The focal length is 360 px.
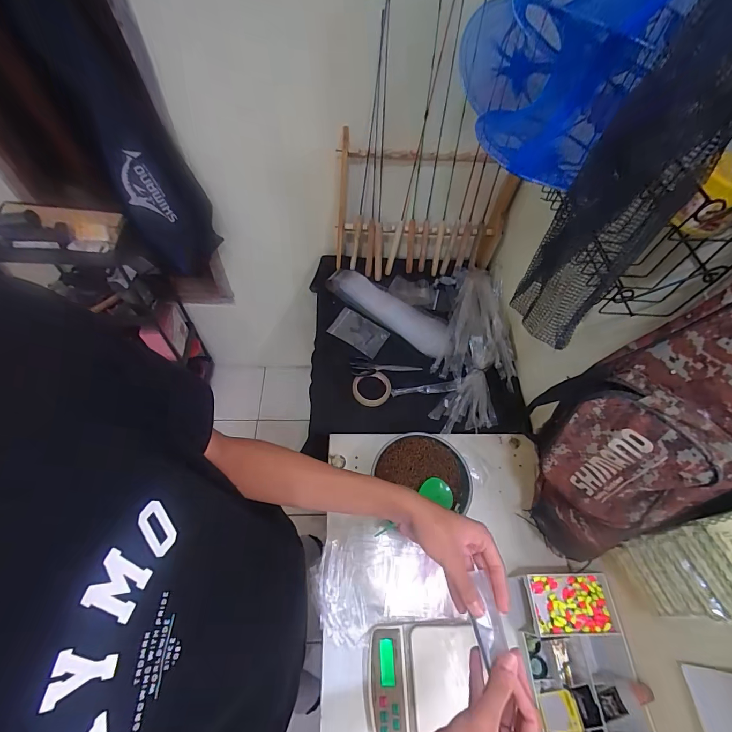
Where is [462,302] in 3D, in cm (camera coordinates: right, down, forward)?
(27.7, -18.2, 102.9)

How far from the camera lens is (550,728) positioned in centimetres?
57.0

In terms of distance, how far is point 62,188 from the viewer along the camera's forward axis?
3.178ft

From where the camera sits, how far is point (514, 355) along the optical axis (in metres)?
0.975

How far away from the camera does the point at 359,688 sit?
1.975 ft

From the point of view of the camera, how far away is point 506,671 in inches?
13.73

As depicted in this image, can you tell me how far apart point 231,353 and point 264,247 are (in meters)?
0.547

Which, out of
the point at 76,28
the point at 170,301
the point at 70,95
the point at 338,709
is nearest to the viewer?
the point at 338,709

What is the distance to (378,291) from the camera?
1.045 meters

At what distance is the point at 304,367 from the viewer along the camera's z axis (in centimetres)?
161.6

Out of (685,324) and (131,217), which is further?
(131,217)

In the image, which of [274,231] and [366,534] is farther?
[274,231]

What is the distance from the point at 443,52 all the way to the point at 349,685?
1.273 m

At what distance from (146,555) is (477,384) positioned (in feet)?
2.588

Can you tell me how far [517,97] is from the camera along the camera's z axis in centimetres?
65.2

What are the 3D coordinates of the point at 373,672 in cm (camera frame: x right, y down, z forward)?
(1.3, 51.8, 60.9)

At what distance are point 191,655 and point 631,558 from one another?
566 millimetres

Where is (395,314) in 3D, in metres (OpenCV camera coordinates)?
(0.083, -0.145, 1.021)

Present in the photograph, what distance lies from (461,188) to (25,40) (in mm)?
971

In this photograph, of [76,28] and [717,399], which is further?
[76,28]

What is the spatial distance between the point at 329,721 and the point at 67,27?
1303mm

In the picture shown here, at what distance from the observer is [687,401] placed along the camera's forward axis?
372mm

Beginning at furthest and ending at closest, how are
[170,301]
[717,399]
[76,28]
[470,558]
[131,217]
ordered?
[170,301], [131,217], [76,28], [470,558], [717,399]
